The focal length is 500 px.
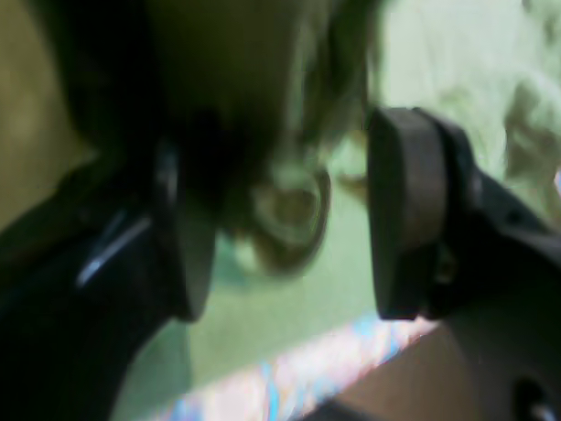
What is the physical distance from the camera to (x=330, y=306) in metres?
0.244

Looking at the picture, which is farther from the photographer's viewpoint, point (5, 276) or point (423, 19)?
point (423, 19)

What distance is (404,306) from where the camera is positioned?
0.095 metres

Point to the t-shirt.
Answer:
[230, 2]

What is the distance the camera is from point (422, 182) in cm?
8.5

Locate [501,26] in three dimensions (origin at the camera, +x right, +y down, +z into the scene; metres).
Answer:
(0.144, -0.119, 0.306)

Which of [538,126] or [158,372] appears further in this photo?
[538,126]

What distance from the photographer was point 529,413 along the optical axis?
76mm

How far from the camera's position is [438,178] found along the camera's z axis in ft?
0.280

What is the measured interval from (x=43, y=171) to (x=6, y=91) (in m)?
0.025

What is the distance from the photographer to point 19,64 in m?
0.141

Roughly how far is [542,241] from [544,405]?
0.078 feet

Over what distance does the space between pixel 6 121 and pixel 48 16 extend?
0.032 metres

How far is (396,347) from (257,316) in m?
0.101

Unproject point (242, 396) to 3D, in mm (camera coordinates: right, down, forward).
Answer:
(-15, 77, 215)

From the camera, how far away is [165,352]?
7.57 inches

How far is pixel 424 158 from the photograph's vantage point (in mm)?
87

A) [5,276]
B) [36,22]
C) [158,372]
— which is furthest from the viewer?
[158,372]
